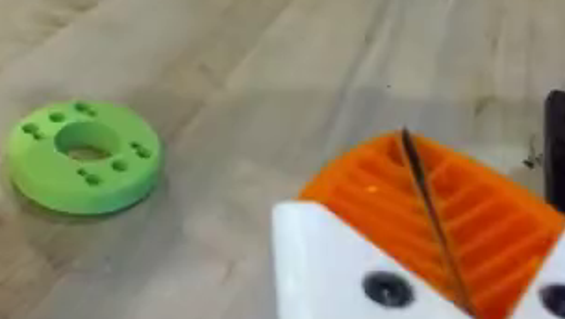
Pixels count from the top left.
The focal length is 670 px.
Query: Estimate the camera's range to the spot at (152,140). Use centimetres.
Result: The spot at (152,140) sits about 41.2 cm away.
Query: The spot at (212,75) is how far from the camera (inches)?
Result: The spot at (212,75) sits about 20.4 in away.
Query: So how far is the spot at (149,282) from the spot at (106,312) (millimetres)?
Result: About 28 mm, straight-line.
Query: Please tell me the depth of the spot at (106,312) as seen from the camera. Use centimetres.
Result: About 33.2 cm.
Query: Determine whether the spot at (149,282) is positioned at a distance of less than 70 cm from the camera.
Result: yes
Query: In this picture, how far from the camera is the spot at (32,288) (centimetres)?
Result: The camera is 33.4 cm from the spot at (32,288).
